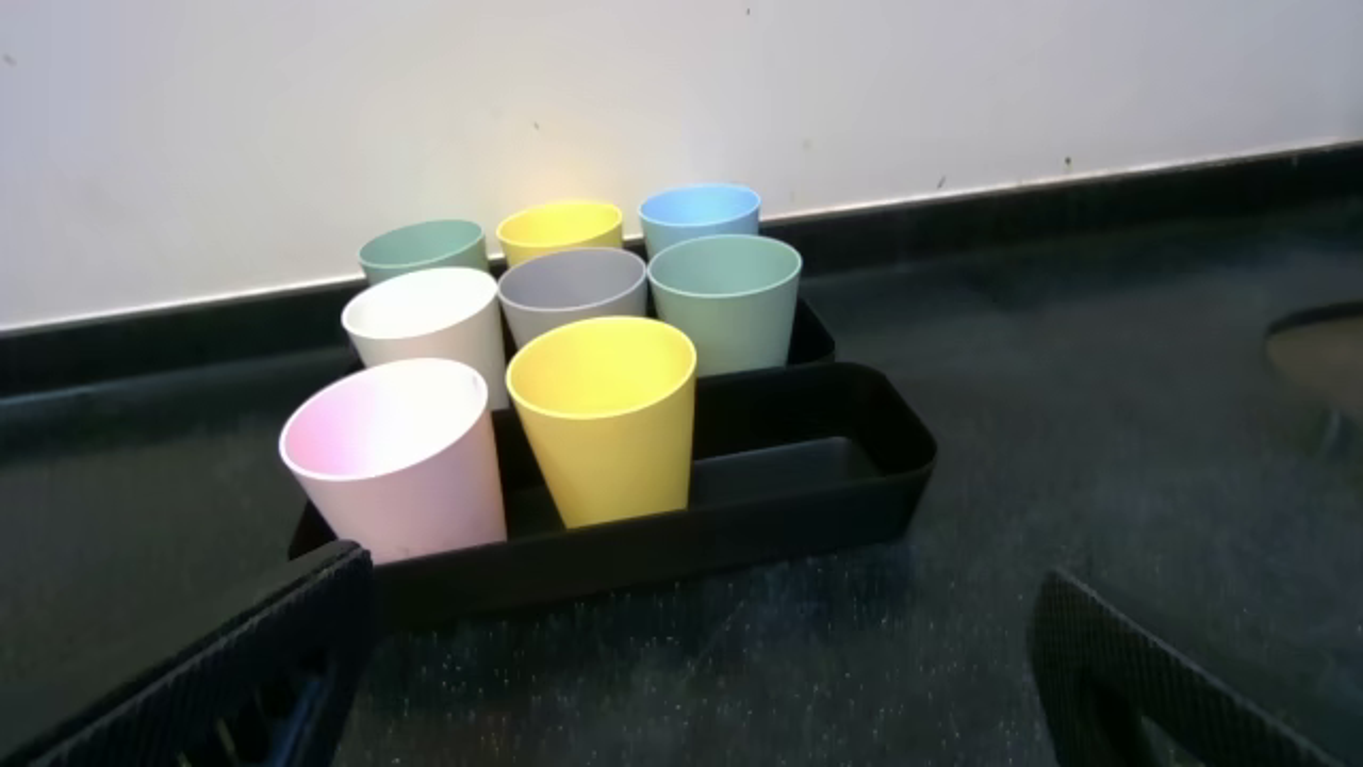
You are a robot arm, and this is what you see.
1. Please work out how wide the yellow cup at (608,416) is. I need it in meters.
Looks like 0.066 m.
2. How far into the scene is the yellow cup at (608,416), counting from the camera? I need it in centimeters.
24.6 cm from the camera.
